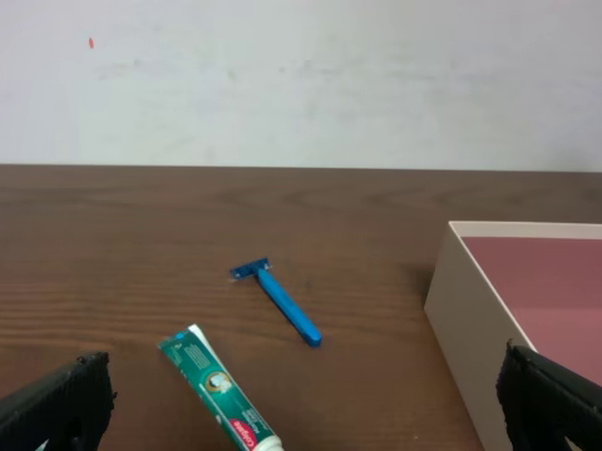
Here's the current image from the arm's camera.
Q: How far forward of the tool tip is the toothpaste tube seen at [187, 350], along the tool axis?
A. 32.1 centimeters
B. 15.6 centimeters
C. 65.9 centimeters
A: B
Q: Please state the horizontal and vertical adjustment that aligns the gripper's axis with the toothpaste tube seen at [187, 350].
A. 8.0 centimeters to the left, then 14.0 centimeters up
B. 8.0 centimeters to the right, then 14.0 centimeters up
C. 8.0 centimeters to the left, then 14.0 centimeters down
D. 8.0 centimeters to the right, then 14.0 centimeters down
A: C
